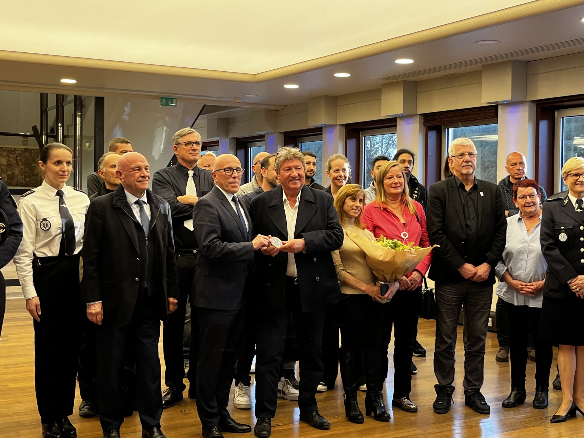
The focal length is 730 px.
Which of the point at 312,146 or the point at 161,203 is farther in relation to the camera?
the point at 312,146

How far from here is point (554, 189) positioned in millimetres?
7941

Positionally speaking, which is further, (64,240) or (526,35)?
(526,35)

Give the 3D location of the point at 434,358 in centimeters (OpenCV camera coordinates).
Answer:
(96, 94, 485)

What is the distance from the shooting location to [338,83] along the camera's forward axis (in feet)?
31.0

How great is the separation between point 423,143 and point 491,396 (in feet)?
15.9

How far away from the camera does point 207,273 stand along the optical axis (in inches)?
162

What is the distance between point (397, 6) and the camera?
6.76m

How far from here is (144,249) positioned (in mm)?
4012

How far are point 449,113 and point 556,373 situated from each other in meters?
3.99

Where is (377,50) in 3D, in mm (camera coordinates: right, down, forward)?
(867, -1699, 7282)

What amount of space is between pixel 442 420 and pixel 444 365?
1.22ft

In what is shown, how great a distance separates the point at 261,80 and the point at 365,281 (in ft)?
16.7

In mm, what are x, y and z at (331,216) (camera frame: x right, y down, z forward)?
(240, -16, 4364)

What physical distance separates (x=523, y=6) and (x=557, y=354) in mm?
2855

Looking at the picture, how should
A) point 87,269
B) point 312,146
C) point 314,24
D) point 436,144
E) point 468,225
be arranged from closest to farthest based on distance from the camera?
1. point 87,269
2. point 468,225
3. point 314,24
4. point 436,144
5. point 312,146

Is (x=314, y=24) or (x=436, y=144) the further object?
(x=436, y=144)

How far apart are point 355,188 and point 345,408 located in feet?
4.63

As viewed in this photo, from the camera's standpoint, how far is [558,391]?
546 centimetres

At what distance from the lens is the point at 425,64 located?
7912mm

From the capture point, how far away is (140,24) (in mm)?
7677

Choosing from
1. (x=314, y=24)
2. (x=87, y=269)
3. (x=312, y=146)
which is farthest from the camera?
(x=312, y=146)

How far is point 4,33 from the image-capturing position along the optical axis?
7.79 meters
